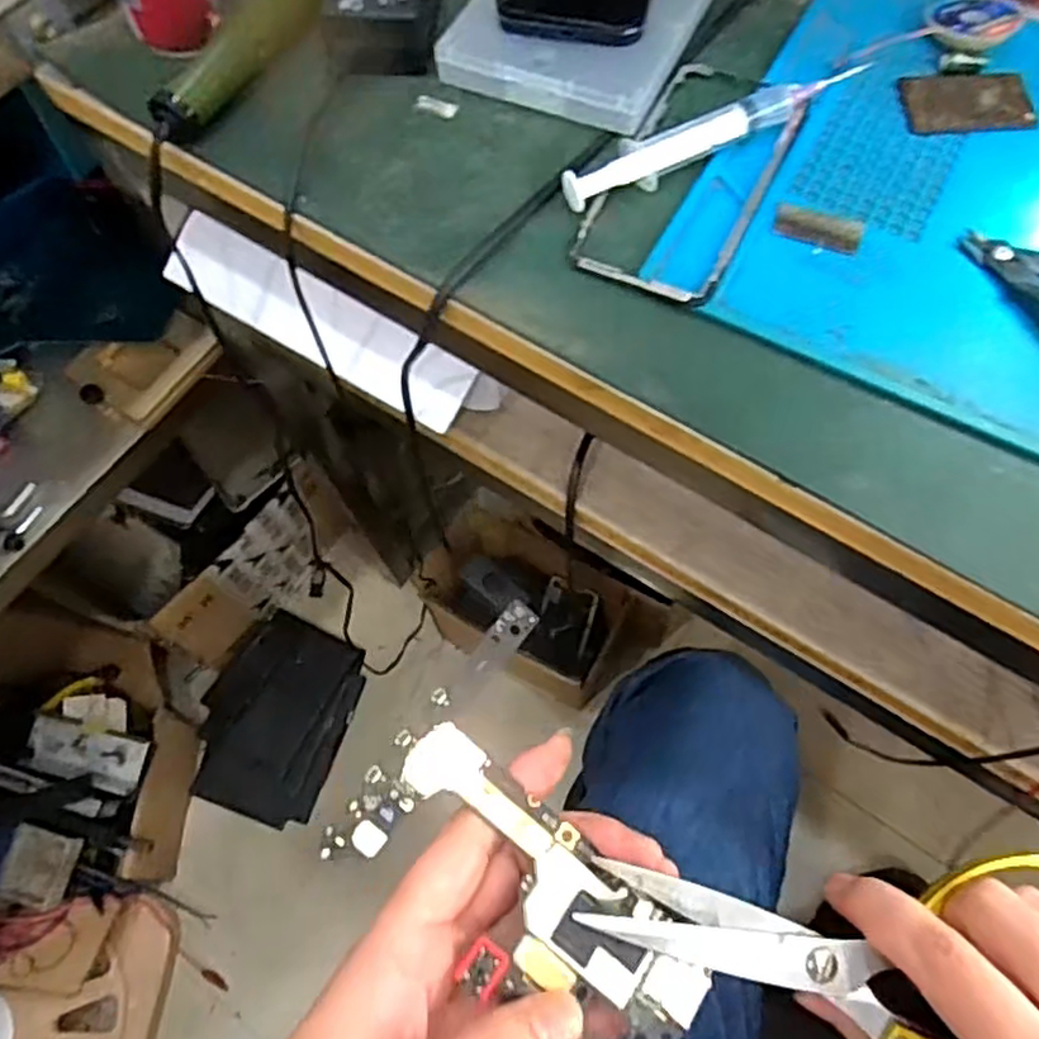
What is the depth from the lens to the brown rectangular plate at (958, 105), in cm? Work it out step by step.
Edge pixels: (902, 109), (1029, 97)
Physical size parallel to the image plane ≈ 6.2 cm
Size in the image = √((1029 − 902)² + (109 − 97)²) = 128 px
Focal length ≈ 800 px
Depth = focal length × physical size / size in the image = 800 × 6.2 / 128 = 38.8 cm
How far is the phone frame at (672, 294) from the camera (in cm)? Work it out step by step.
Edge pixels: (794, 85), (677, 307)
Physical size parallel to the image plane ≈ 11.5 cm
Size in the image = √((794 − 677)² + (307 − 85)²) = 251 px
Depth = focal length × physical size / size in the image = 800 × 11.5 / 251 = 36.7 cm
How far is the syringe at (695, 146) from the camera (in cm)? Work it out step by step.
Edge pixels: (562, 197), (868, 62)
Physical size parallel to the image plane ≈ 15.4 cm
Size in the image = √((868 − 562)² + (197 − 62)²) = 334 px
Depth = focal length × physical size / size in the image = 800 × 15.4 / 334 = 36.9 cm
